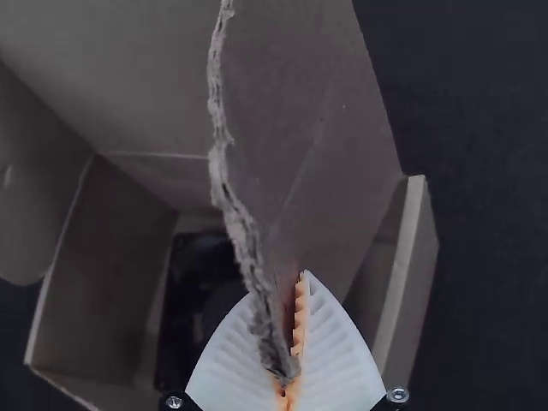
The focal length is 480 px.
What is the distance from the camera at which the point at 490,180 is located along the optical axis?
248mm

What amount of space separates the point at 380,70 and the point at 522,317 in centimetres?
19.0

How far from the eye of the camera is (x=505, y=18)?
28.6 cm

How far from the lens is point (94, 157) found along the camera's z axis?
242 mm

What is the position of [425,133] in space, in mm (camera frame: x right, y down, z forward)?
(89, -51, 276)

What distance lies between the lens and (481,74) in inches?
10.86

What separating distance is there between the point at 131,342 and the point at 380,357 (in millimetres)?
181

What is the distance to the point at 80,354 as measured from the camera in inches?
9.21

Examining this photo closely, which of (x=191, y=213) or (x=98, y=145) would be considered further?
(x=191, y=213)

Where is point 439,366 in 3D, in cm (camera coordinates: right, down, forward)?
(8.2, 7.7, 21.9)

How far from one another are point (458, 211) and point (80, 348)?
8.92 inches

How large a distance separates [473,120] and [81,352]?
27.2 cm

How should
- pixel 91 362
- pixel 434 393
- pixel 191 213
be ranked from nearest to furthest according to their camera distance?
pixel 434 393 → pixel 91 362 → pixel 191 213

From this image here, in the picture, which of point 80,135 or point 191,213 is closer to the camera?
point 80,135

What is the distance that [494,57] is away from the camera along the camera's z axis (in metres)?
0.277

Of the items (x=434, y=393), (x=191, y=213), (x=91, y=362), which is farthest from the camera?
(x=191, y=213)

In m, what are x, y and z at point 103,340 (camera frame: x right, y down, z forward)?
(-0.104, 0.073, 0.251)

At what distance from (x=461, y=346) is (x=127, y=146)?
20.1cm

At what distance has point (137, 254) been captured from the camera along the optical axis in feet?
0.905

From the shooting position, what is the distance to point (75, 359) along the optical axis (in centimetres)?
23.1

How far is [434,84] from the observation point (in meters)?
0.287

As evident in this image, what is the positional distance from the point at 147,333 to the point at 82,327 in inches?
2.20

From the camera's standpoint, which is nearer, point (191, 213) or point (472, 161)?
point (472, 161)
